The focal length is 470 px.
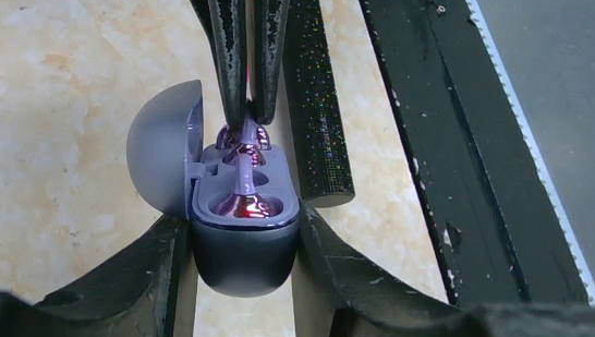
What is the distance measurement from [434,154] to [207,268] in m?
0.335

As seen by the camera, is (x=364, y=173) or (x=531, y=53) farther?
(x=531, y=53)

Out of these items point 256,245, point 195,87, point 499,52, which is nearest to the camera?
point 256,245

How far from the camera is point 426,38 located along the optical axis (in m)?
0.463

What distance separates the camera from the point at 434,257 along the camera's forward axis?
0.381 m

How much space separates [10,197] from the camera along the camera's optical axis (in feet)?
0.976

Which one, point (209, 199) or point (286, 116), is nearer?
point (209, 199)

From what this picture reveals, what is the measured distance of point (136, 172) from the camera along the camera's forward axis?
4.24 inches

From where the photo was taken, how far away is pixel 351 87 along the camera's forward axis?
41.9cm

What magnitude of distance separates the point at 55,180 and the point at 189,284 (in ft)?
0.870

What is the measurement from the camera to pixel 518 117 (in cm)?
45.7

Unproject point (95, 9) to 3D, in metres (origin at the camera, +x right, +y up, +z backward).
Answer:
(-0.169, 0.133, -0.371)

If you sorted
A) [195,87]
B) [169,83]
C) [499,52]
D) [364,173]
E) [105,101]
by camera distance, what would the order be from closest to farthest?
1. [195,87]
2. [105,101]
3. [169,83]
4. [364,173]
5. [499,52]

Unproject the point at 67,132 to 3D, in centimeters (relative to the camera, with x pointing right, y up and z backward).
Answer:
(-16.8, 2.6, -32.6)

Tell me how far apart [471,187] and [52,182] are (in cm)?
33.1

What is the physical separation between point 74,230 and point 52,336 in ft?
0.979

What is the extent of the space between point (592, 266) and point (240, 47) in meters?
0.406

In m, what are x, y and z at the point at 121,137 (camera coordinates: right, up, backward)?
(-0.131, 0.023, -0.337)

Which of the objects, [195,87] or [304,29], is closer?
[195,87]

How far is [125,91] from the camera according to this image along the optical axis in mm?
352

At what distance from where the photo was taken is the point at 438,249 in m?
0.387

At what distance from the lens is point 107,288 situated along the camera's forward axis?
0.249 ft

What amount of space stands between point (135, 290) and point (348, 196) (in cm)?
27.6
